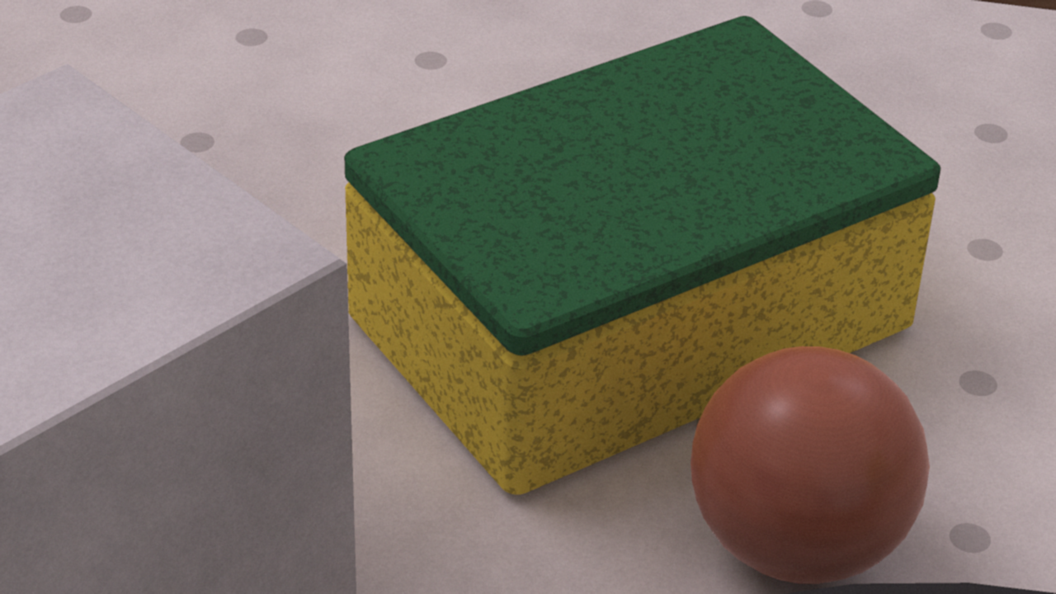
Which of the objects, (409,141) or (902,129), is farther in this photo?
(902,129)

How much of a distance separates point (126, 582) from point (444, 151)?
0.388 feet

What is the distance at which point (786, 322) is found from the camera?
0.414 metres

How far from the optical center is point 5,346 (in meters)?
0.310

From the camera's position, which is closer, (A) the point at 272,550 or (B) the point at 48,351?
(B) the point at 48,351

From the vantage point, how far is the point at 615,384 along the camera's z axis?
0.396 m

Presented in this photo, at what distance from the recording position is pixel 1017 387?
0.428m

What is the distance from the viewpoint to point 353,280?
1.402 feet

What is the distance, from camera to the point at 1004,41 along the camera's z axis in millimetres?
519

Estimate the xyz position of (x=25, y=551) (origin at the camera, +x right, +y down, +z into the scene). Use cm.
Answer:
(-6.8, 3.5, 30.7)

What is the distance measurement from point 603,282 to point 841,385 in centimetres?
4.5

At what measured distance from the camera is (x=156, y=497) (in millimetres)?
322

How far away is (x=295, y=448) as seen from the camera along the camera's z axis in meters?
0.340

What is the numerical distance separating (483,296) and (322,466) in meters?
0.050

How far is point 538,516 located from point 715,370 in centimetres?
4.3

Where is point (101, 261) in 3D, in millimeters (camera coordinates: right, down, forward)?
(-61, -5, 324)

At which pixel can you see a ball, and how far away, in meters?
(809, 464), 0.361 meters

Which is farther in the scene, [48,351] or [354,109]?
[354,109]
